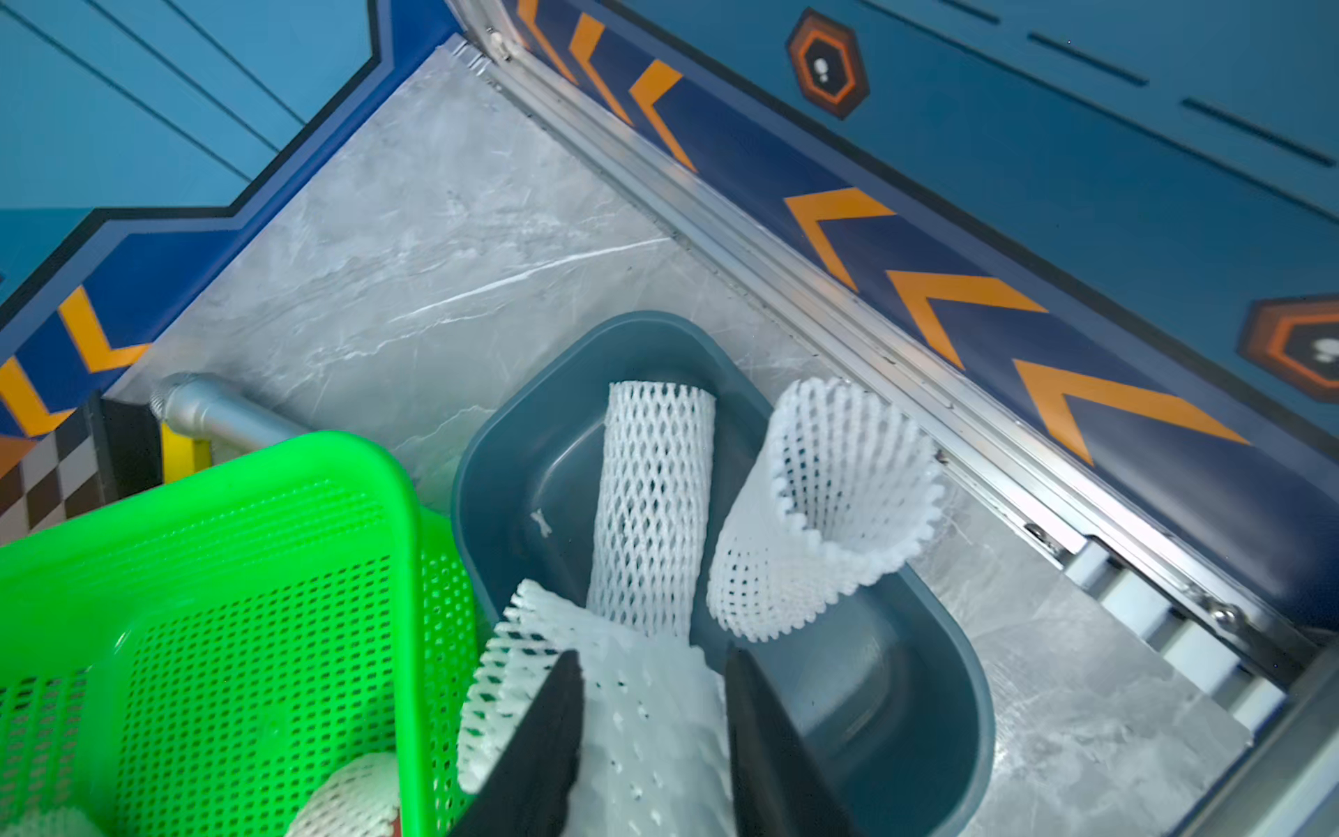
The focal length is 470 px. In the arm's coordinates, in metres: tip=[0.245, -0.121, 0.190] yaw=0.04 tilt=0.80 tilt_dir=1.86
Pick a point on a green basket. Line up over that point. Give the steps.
Green basket: at (239, 623)
Going straight down, the gripper lands at: (728, 614)
Gap right in the image ≈ -0.358 m
Gap up in the image ≈ -0.019 m
Image right, in the arm's axes = (cos(yaw), sin(yaw)) = (cos(0.04), sin(0.04)) = (0.999, 0.040)
Image up, in the arm's axes = (-sin(yaw), cos(yaw)) = (-0.040, 0.999)
Move = gap right × image right + gap up × image up = -0.358 × (0.999, 0.040) + (-0.019) × (-0.040, 0.999) = (-0.357, -0.033) m
Target = tip + move = (0.245, -0.121) + (-0.357, -0.033) = (-0.112, -0.154) m
Length of the move = √((-0.357)² + (-0.033)²) = 0.359 m
Lined up before the move (within 0.02 m)? 0.359 ≥ 0.02, so no
